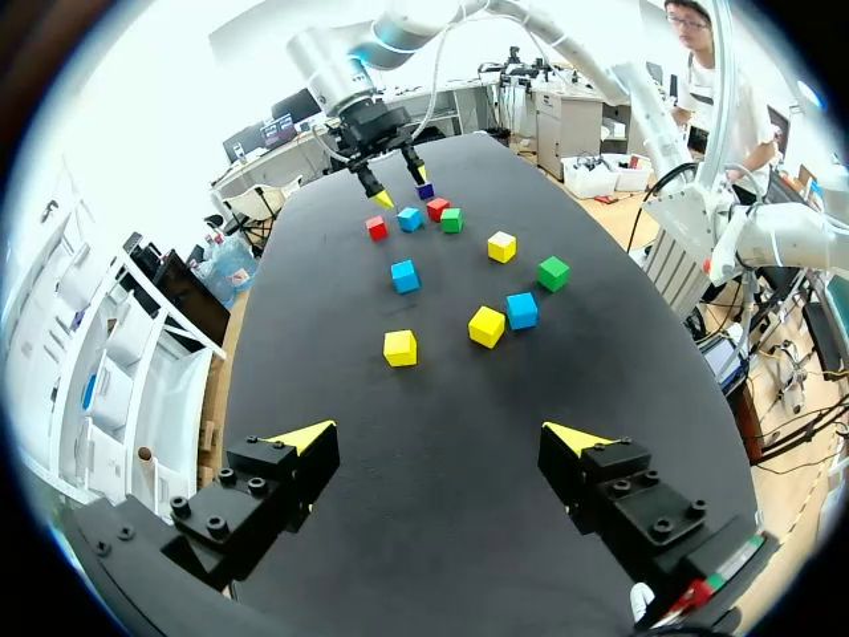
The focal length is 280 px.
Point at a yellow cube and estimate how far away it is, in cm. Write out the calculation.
Pixel: (487, 321)
Endpoints: (479, 342), (495, 310)
Apparent size = √((495 - 479)² + (342 - 310)²) = 36 px
Physical size ≈ 4.0 cm
Depth = focal length · physical size / apparent size = 280 · 4.0 / 36 = 31.1 cm
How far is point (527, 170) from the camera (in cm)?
56.1
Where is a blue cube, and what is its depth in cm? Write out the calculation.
Pixel: (523, 312)
Endpoints: (519, 295), (525, 328)
Apparent size = √((525 - 519)² + (328 - 295)²) = 34 px
Physical size ≈ 3.9 cm
Depth = focal length · physical size / apparent size = 280 · 3.9 / 34 = 32.1 cm
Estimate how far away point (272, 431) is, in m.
0.301
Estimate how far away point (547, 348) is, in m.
0.306
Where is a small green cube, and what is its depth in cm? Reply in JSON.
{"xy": [552, 275], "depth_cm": 33.0}
